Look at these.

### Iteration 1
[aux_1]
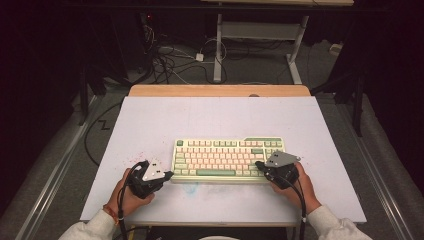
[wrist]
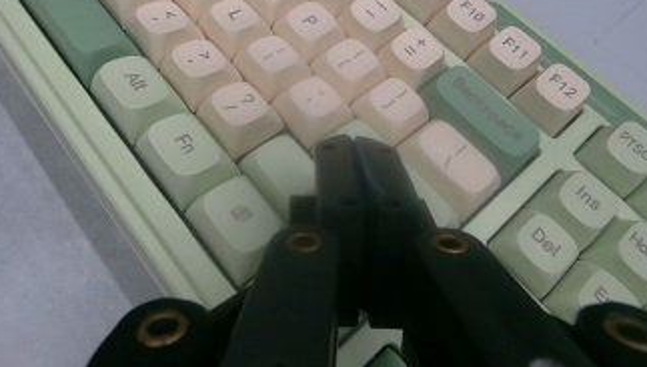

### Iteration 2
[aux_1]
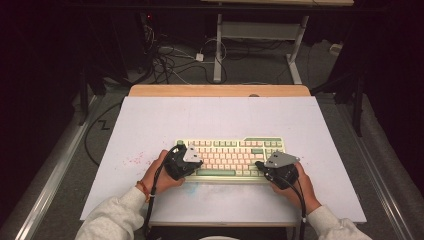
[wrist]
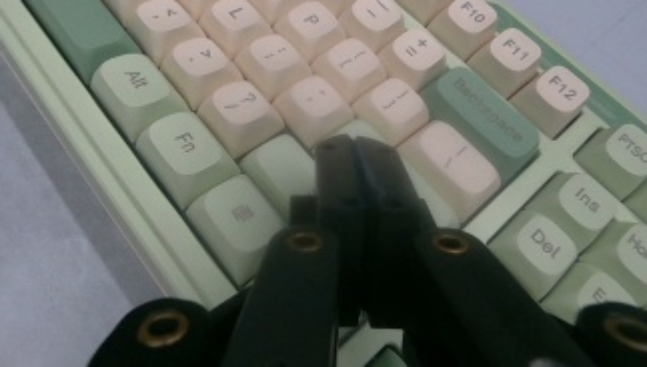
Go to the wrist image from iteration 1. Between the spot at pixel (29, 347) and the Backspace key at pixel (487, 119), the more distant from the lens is the Backspace key at pixel (487, 119).
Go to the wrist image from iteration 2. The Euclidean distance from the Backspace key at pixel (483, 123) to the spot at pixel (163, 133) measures 8.8 cm.
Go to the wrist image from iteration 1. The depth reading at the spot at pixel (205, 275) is 10.1 cm.
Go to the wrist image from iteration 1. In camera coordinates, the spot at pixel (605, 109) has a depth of 14.5 cm.
